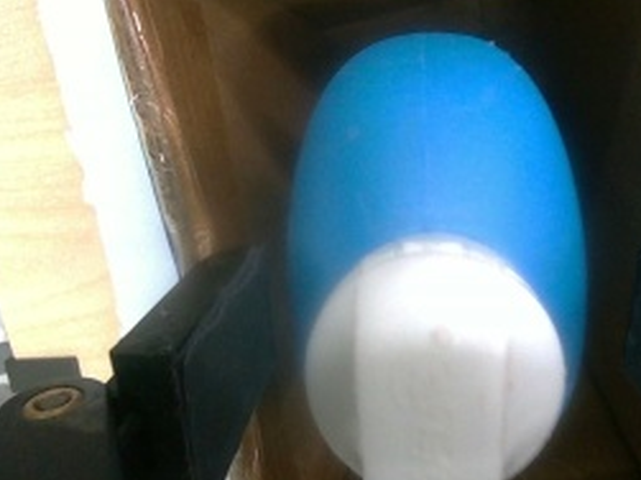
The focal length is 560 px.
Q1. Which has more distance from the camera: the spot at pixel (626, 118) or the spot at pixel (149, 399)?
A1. The spot at pixel (626, 118)

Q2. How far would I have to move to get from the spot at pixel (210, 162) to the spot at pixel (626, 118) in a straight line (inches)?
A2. ~3.8 inches

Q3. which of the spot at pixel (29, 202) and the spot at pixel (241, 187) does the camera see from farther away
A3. The spot at pixel (29, 202)

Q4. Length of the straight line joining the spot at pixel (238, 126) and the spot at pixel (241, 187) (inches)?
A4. ~0.6 inches

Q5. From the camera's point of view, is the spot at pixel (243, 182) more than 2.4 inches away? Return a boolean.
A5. True

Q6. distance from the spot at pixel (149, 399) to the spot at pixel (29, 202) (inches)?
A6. ~11.3 inches

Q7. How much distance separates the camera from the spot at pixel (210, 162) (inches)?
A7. ~4.4 inches

